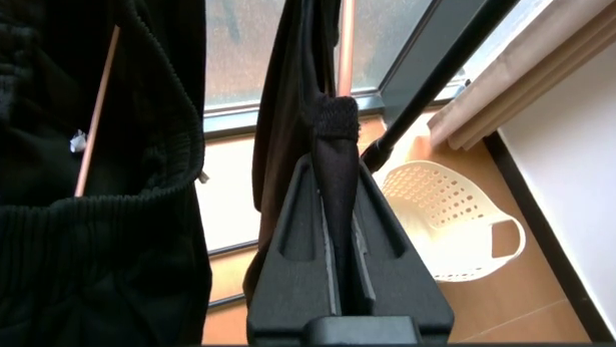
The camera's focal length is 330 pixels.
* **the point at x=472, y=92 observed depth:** 119.6 centimetres
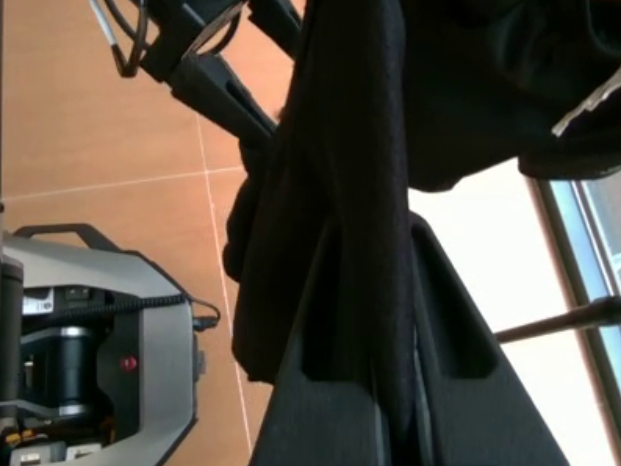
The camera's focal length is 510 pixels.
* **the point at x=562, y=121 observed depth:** 57.0 centimetres
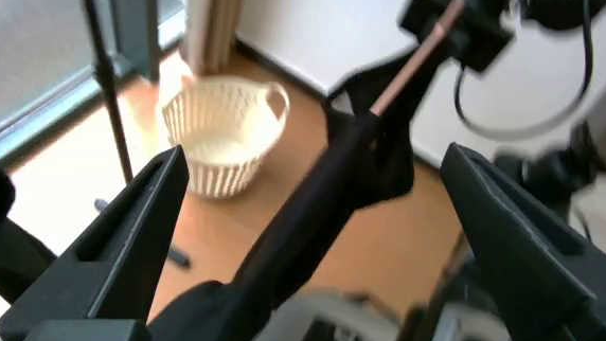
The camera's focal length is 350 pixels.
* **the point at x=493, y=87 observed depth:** 139.7 centimetres
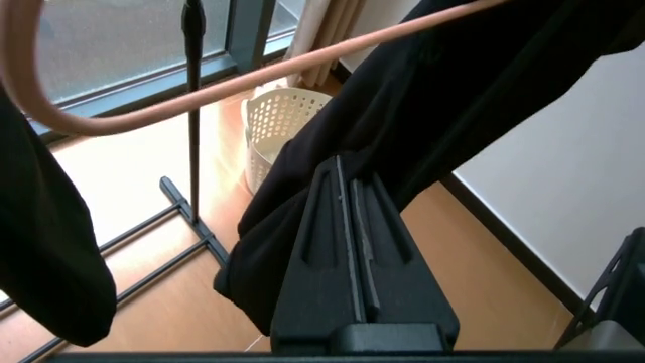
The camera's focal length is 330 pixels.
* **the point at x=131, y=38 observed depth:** 115.7 centimetres
